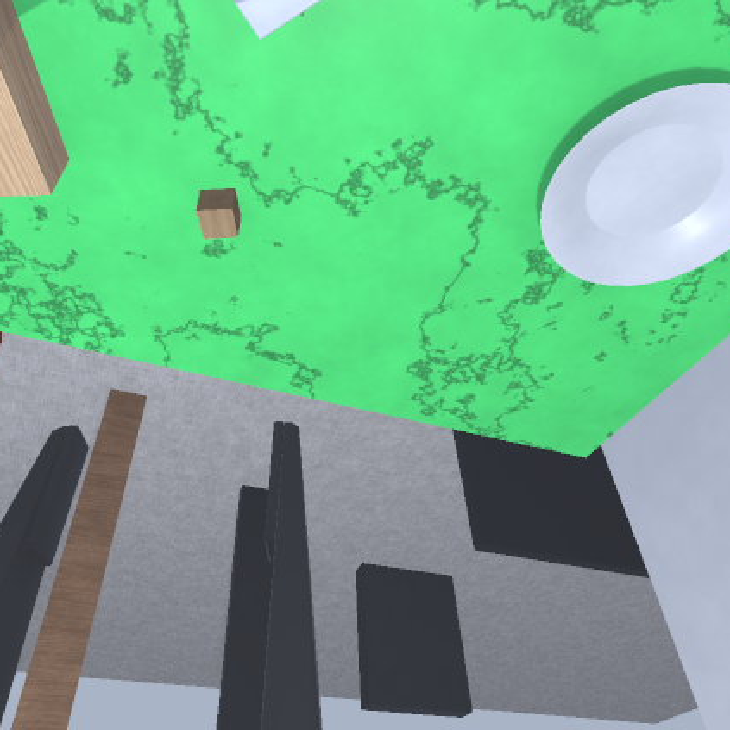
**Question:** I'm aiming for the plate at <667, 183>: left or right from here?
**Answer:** Easy: right.

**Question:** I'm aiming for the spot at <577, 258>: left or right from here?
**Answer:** Easy: right.

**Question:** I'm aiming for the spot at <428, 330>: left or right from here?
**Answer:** Easy: right.

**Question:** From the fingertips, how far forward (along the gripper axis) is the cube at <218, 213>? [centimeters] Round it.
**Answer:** Still 29 cm.

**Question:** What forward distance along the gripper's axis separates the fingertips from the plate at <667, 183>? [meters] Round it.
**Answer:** I'd say 0.31 m.

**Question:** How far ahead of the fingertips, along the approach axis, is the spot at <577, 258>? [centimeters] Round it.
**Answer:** Around 30 cm forward.

